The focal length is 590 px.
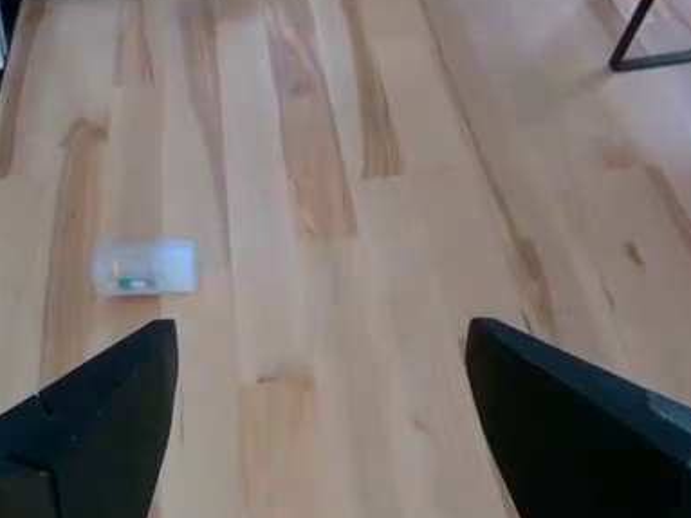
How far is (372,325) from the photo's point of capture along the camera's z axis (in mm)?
359

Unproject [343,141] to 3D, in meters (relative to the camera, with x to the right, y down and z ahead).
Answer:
(-0.003, -0.088, 0.438)

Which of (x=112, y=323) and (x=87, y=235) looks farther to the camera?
(x=87, y=235)

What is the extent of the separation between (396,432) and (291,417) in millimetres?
58

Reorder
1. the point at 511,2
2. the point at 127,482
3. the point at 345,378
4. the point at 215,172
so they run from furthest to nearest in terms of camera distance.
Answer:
the point at 511,2 > the point at 215,172 > the point at 345,378 > the point at 127,482

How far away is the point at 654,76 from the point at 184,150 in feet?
1.217

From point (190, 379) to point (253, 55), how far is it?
287mm

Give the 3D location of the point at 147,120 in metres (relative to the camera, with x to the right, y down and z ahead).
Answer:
(-0.157, -0.110, 0.444)

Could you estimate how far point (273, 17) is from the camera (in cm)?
51.4

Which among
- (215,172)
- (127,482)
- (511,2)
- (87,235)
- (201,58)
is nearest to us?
(127,482)

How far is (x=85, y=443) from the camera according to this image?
61 mm

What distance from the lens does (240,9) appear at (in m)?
0.518

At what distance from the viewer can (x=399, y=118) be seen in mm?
452

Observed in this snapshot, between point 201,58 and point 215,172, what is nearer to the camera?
point 215,172

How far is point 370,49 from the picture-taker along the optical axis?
0.493 metres

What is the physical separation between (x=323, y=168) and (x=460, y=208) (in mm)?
100

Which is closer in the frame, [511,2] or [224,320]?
[224,320]

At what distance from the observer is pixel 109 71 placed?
47.2 centimetres

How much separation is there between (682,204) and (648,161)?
4.0cm

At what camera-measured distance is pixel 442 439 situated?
326 mm

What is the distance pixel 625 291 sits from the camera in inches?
14.91

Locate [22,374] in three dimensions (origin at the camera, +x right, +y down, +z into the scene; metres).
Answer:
(-0.193, 0.069, 0.330)
